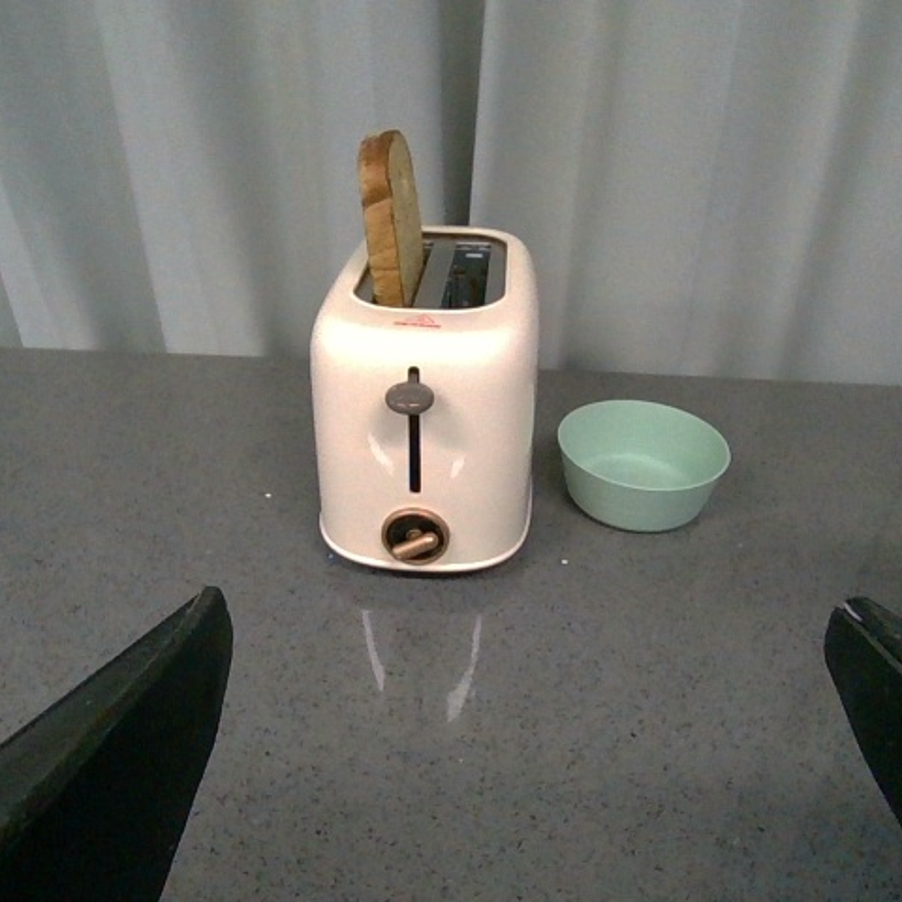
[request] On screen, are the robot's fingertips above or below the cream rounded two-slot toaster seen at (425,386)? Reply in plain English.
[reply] The robot's fingertips appear below the cream rounded two-slot toaster seen at (425,386) in the photo.
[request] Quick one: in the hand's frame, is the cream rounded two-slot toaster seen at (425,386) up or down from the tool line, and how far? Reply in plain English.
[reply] In the end effector's frame, the vertical correction needed to align with the cream rounded two-slot toaster seen at (425,386) is 8.6 cm down.
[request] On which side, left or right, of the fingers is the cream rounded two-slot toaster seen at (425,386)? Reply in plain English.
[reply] The side of the gripper that the cream rounded two-slot toaster seen at (425,386) is on is the left.
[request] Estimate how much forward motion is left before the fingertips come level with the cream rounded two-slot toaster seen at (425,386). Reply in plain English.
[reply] The approach-axis offset between the TCP and the cream rounded two-slot toaster seen at (425,386) is 26.7 cm.
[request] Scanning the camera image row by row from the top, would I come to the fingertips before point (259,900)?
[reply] Yes.
